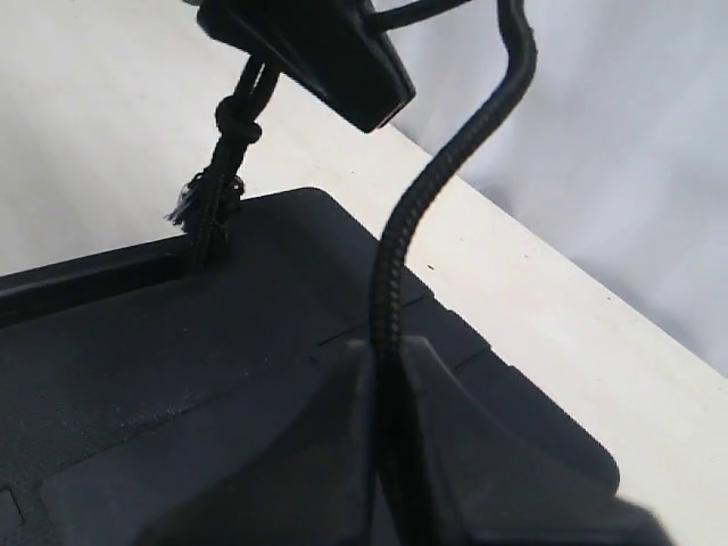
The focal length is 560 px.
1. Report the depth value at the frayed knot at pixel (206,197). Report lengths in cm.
24.1 cm.
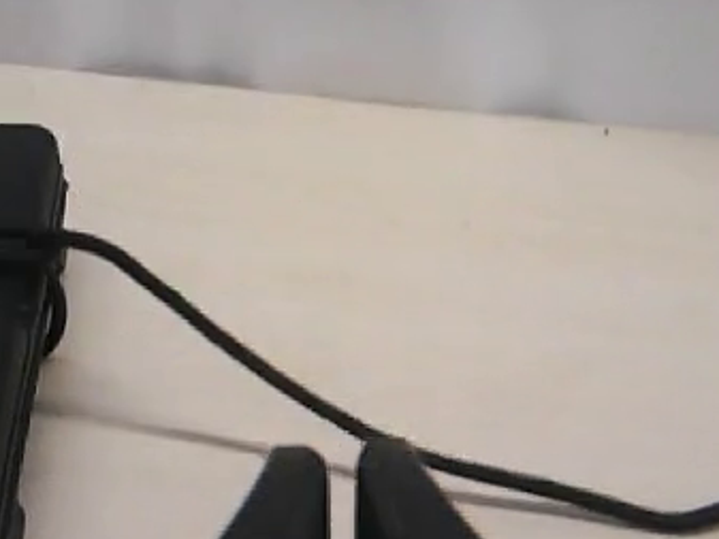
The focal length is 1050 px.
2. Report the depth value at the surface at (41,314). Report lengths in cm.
39.1 cm.
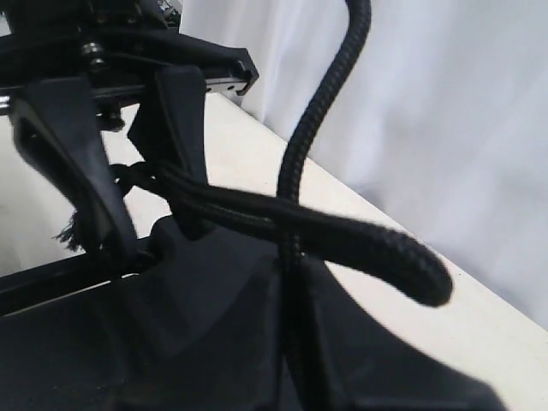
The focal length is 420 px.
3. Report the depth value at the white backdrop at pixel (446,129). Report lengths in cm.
47.5 cm.
